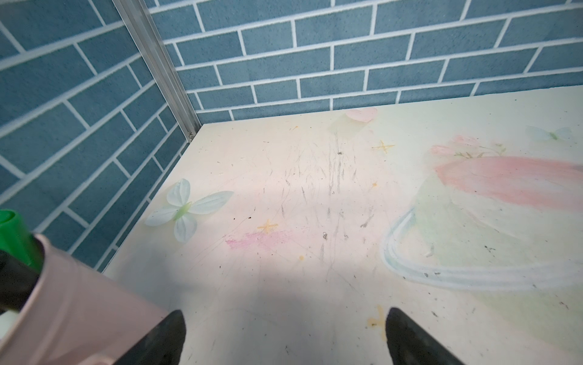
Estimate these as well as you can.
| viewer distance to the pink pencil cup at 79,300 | 103 millimetres |
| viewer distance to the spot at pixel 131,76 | 342 millimetres |
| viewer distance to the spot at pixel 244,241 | 227 millimetres |
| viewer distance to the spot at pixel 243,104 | 441 millimetres |
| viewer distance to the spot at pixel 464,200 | 216 millimetres |
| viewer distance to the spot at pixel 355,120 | 346 millimetres |
